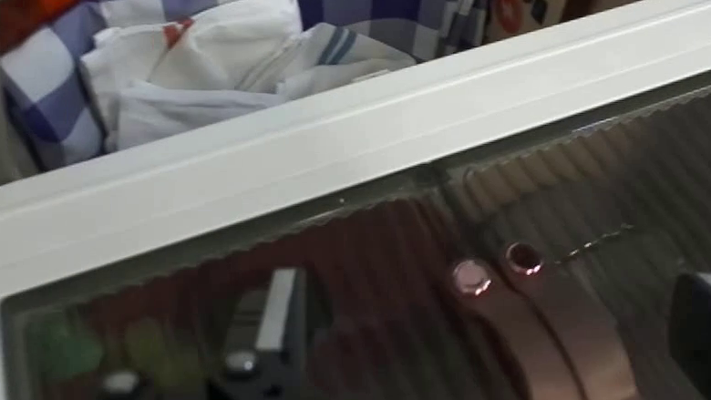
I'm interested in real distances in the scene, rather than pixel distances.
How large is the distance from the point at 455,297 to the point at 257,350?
165 millimetres

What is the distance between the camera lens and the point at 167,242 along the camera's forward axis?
11.00 inches

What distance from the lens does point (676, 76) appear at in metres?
0.341

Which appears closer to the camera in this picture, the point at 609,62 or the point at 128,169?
the point at 128,169

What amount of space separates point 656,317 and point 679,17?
0.183 metres

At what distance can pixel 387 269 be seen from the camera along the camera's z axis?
0.280m

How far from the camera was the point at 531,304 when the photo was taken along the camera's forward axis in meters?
0.271

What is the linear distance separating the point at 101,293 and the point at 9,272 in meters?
0.040

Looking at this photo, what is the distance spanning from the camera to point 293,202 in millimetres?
292

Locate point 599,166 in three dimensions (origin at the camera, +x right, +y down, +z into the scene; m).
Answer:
(0.114, -0.016, 0.313)

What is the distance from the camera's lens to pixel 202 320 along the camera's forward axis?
0.266m

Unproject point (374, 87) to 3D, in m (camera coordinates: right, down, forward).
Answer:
(0.009, -0.055, 0.330)

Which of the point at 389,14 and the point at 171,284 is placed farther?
the point at 389,14

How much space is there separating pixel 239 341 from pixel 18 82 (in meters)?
0.405

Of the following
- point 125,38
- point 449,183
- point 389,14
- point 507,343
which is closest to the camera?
point 507,343

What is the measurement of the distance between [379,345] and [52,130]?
334 mm

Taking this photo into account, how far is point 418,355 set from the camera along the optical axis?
26.0 cm

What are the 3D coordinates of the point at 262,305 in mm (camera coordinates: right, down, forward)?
(-20, 22, 141)

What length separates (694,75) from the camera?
1.133 ft

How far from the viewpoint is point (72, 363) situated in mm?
256

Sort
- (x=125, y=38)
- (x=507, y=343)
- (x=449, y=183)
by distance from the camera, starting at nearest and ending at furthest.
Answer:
(x=507, y=343), (x=449, y=183), (x=125, y=38)

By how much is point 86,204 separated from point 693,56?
0.308 meters

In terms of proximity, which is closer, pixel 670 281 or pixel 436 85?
pixel 670 281
